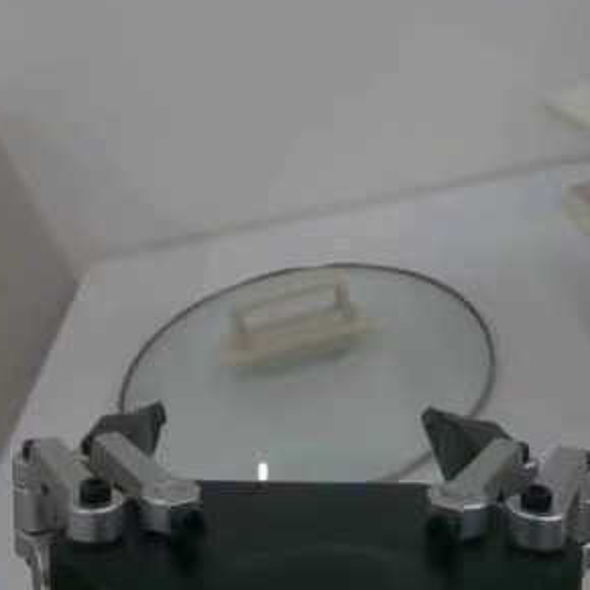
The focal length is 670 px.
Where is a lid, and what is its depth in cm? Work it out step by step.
Pixel: (298, 371)
Edge pixels: (129, 373), (491, 373)
Apparent span = 491 - 129 = 362 px
True span ≈ 27.7 cm
Distance = focal length · true span / apparent span = 670 · 27.7 / 362 = 51.3 cm
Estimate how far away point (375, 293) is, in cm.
56.9
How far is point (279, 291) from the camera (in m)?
0.488
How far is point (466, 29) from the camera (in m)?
0.660
